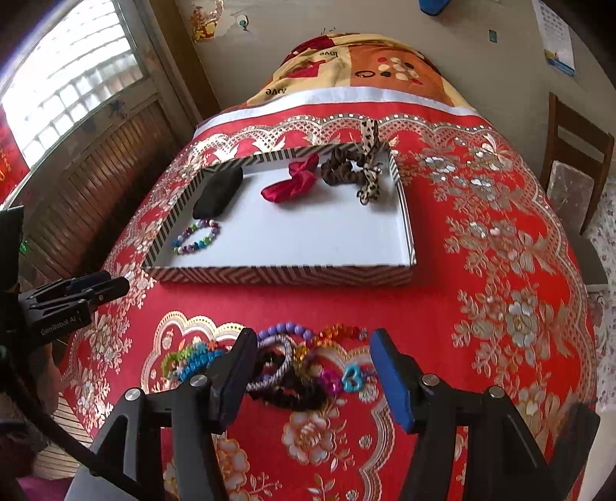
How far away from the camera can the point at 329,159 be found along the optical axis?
0.312m

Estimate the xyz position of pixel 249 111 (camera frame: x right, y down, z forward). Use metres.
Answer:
(-0.146, -0.393, 0.464)

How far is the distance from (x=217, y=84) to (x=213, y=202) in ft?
2.428

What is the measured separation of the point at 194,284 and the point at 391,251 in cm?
23.8

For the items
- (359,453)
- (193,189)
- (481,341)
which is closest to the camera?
(359,453)

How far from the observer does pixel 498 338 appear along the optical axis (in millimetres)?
165

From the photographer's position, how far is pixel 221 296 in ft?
0.843

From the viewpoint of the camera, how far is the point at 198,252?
302mm

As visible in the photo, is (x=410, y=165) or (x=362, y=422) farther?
(x=410, y=165)

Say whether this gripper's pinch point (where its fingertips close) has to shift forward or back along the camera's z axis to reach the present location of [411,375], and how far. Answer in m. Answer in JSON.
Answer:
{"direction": "back", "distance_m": 0.052}

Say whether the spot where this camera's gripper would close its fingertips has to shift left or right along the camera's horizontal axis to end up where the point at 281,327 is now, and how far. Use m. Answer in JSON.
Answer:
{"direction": "left", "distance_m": 0.027}

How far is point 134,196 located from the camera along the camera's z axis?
1.768ft

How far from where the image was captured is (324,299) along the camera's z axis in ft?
0.750

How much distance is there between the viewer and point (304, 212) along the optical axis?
0.298 m

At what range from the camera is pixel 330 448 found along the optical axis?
0.506 feet

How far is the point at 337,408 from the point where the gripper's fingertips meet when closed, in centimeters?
8.8

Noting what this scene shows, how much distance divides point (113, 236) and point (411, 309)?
71.4 cm

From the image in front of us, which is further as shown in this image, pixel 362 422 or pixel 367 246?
pixel 367 246

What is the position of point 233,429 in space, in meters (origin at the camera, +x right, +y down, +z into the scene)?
(-0.069, 0.142, 0.175)

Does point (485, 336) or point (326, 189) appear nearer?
point (485, 336)

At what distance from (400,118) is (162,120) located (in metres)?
0.727

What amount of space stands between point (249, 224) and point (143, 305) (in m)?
0.195

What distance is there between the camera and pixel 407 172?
31.1 cm

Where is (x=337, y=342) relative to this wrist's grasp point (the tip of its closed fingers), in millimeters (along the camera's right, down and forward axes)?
(23, 24, 74)

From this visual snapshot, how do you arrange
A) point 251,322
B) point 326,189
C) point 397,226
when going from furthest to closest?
point 326,189 → point 397,226 → point 251,322

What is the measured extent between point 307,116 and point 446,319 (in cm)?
43.4

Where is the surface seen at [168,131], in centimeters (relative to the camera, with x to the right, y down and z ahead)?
(-48.3, -48.5, 59.8)
